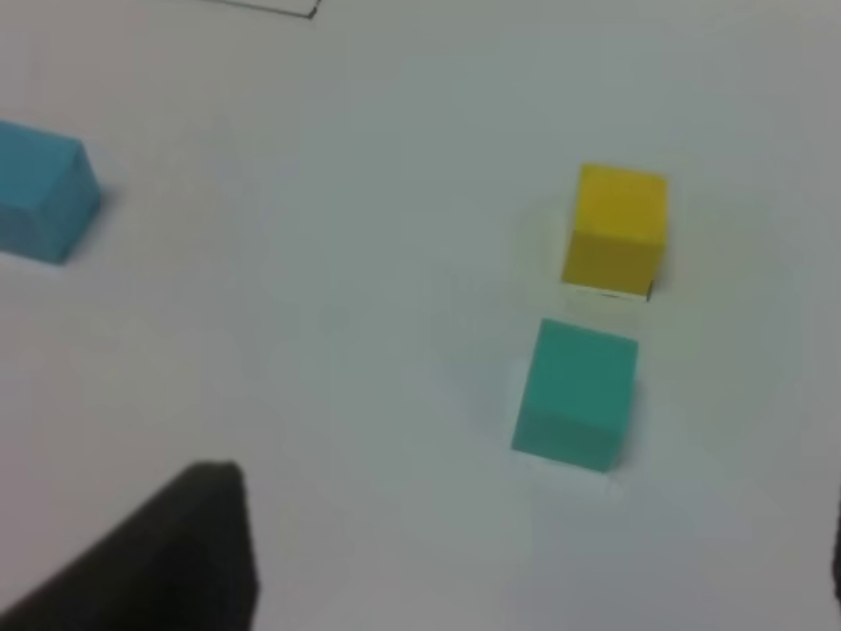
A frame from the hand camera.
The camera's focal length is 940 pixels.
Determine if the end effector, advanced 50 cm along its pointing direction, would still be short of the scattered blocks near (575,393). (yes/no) no
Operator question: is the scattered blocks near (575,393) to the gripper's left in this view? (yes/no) no
